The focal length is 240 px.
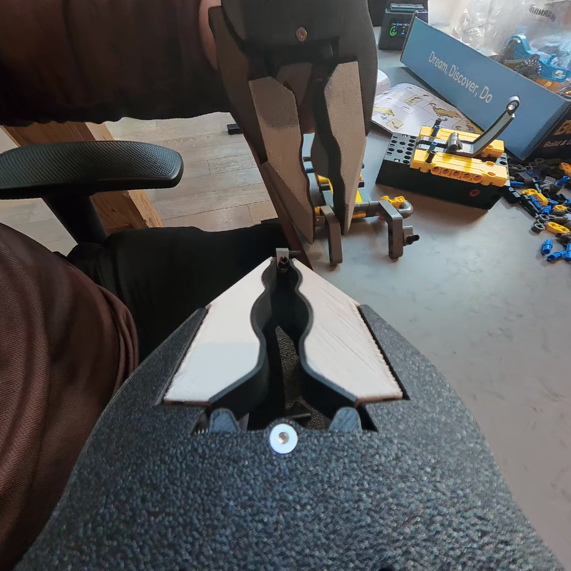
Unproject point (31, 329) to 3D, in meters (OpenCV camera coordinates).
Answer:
(-0.173, 0.030, 0.164)

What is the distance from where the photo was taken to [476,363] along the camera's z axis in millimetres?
143

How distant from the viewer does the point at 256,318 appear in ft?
0.30

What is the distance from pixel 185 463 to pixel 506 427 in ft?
0.53

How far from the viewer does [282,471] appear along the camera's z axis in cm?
4.7

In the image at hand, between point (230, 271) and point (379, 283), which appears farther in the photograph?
point (230, 271)

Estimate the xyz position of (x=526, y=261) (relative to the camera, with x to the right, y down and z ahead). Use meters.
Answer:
(0.187, -0.019, 0.186)

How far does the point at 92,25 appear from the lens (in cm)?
18.9

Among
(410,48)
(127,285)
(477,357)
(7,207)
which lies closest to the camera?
(477,357)

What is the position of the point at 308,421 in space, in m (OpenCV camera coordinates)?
(0.014, 0.082, 0.145)

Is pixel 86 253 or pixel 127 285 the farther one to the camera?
pixel 86 253

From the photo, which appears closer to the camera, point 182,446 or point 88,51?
point 182,446

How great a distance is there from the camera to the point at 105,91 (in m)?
0.22

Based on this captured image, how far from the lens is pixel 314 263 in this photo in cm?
18.5

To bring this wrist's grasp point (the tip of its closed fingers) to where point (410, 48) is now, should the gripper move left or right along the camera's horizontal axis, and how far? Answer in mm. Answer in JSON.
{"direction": "right", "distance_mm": 206}

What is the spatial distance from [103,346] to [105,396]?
0.140 ft

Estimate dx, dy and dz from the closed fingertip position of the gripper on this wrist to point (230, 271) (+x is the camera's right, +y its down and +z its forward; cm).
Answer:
(-7.1, -0.4, 15.8)

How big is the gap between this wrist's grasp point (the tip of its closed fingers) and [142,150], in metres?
0.29

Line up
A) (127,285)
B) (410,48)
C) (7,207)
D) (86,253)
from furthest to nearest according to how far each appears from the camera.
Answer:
(7,207)
(410,48)
(86,253)
(127,285)

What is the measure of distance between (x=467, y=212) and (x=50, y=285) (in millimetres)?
364

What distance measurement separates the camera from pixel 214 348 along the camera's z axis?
78 mm

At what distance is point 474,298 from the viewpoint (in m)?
0.17

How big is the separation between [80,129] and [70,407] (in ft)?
2.58

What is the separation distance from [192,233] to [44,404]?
0.25m

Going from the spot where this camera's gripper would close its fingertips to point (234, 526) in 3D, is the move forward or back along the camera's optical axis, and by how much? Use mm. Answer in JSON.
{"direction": "back", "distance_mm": 113}

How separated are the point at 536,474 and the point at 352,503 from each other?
13.9cm

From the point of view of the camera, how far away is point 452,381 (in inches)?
5.42
